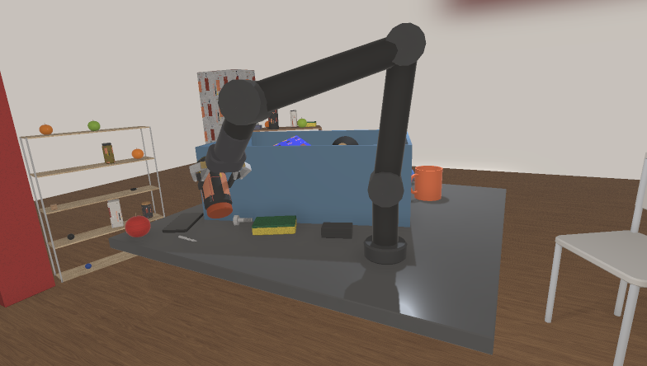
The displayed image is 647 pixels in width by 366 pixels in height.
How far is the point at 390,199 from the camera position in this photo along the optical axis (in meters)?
0.699

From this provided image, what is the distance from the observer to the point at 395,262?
2.389 feet

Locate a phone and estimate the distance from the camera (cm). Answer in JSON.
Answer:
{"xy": [182, 222], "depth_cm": 100.2}

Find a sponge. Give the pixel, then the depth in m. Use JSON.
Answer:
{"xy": [274, 225], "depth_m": 0.906}

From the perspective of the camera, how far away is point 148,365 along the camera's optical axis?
5.156ft

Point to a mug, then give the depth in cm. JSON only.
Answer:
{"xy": [427, 183], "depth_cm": 113.4}

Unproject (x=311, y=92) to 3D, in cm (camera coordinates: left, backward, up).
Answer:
(2.0, -60.1, 15.5)

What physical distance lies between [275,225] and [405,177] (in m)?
0.360

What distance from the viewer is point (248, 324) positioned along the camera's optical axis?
1.835 meters

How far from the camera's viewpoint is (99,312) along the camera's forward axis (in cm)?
198.3

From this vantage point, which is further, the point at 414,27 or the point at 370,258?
the point at 370,258

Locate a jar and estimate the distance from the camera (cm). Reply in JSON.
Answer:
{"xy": [216, 194], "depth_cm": 76.0}

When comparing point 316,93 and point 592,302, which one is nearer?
point 316,93

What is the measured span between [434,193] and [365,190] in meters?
0.328

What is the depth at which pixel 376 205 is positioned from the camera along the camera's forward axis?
0.726 m

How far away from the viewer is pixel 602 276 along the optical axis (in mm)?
2176

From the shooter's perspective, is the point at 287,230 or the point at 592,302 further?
the point at 592,302

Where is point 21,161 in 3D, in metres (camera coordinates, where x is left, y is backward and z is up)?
(1.806, -2.081, 0.131)

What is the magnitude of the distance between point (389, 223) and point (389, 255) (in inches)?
2.61

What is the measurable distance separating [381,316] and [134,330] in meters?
1.739

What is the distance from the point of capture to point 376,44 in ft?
2.044
